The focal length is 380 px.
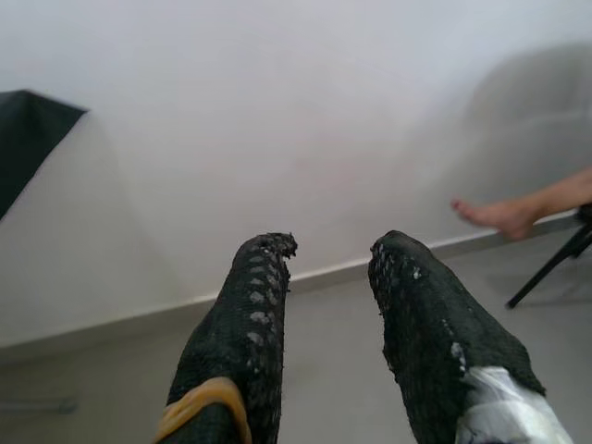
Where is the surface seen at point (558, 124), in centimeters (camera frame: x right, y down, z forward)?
(70.9, -25.6, 100.8)

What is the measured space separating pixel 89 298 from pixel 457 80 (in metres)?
1.022

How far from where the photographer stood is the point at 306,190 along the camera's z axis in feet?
3.009

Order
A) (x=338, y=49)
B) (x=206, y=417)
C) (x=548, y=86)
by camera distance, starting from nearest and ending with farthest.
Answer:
(x=206, y=417) < (x=338, y=49) < (x=548, y=86)

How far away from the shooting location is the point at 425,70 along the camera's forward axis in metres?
0.835

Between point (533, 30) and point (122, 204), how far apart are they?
3.297ft

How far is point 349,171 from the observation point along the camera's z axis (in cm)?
91.8

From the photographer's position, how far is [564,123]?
101.1 cm

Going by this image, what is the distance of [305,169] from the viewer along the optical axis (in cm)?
88.7

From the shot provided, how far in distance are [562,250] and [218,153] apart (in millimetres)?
815

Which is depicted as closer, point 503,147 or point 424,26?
point 424,26

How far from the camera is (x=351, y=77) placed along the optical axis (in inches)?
31.79

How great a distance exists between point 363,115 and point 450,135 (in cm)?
25.2

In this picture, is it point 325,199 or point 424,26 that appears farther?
point 325,199

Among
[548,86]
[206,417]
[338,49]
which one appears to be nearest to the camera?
[206,417]

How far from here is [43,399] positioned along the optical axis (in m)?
0.864

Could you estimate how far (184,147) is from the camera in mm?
801

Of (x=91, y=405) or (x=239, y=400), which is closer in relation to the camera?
(x=239, y=400)

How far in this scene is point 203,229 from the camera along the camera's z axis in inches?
35.54

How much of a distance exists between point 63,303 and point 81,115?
0.473 m

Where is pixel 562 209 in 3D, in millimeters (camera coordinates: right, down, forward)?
(593, -21, 828)

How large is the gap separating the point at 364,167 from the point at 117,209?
1.912 feet

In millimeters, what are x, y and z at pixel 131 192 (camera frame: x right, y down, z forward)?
(-361, -57, 819)
